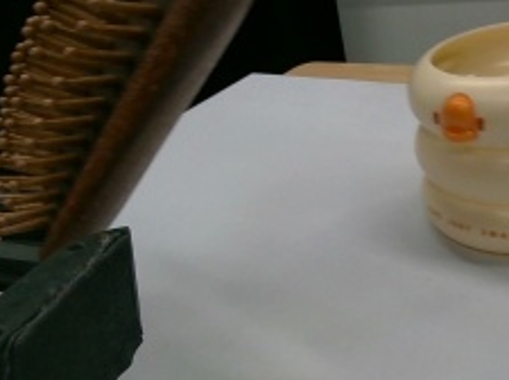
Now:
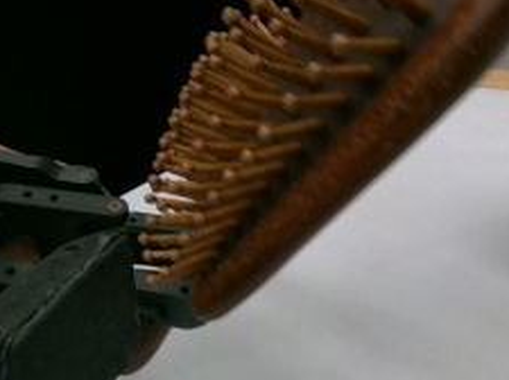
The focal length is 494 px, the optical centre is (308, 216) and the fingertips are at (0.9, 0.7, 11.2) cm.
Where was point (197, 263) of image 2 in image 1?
[29, 227]
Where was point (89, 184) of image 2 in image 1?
out of view
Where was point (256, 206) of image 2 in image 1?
[72, 175]
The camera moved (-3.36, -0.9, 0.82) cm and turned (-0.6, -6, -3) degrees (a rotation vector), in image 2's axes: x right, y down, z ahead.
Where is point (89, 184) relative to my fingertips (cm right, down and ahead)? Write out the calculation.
In image 1: out of view, so can't triangulate
Depth ~ 19.9 cm
Right of the camera = (x - centre x) * depth / focal length = (89 - 308) * 19.9 / 494 = -8.8 cm
Down from the camera = (y - centre y) * depth / focal length = (184 - 216) * 19.9 / 494 = -1.3 cm
Offset = (right, down, depth) - fingertips = (-8.8, -1.3, 19.9) - (0.9, 0.7, 11.2) = (-9.7, -2.0, 8.7) cm
Would closing now pinch that exact spot? no
